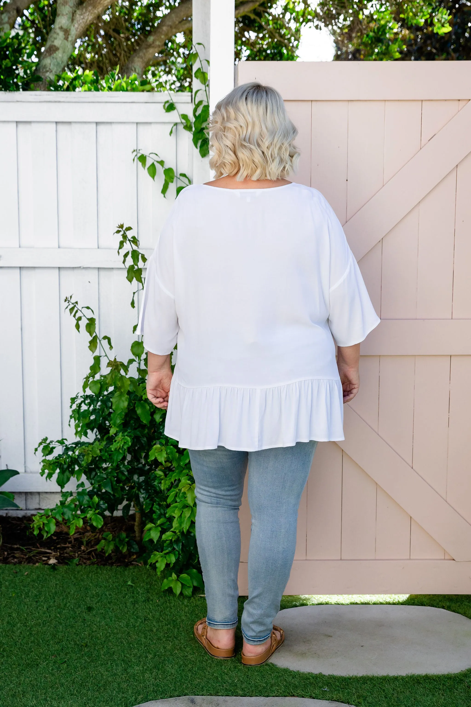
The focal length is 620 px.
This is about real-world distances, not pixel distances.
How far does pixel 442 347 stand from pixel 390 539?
74 cm

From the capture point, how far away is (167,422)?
1824 millimetres

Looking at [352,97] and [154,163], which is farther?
[154,163]

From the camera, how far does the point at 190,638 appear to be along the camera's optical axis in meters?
2.06

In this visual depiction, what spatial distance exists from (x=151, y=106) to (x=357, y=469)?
1819 mm

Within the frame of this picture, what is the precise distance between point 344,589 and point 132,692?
0.90m

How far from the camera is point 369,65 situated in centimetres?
210

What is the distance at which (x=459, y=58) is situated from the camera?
5.87 meters

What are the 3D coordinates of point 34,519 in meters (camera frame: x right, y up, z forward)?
(-0.80, -0.66, 2.46)

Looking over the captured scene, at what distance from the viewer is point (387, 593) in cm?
233

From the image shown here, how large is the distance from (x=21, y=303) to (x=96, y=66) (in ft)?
12.6

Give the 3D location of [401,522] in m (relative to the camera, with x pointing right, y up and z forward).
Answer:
(0.62, -0.63, 2.32)

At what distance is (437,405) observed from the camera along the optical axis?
2.27m

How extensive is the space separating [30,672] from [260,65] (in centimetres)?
207

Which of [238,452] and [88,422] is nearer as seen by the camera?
[238,452]

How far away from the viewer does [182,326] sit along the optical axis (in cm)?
174

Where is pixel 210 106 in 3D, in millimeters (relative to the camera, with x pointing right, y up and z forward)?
(-87, 865, 2172)

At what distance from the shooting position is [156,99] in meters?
2.79

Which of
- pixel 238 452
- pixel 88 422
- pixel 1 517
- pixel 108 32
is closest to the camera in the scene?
pixel 238 452

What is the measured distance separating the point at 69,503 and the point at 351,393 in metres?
1.23

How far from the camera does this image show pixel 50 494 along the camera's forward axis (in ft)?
9.96

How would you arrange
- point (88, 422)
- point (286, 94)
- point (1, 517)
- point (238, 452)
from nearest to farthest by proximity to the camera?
point (238, 452)
point (286, 94)
point (88, 422)
point (1, 517)

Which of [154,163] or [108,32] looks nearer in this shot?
[154,163]
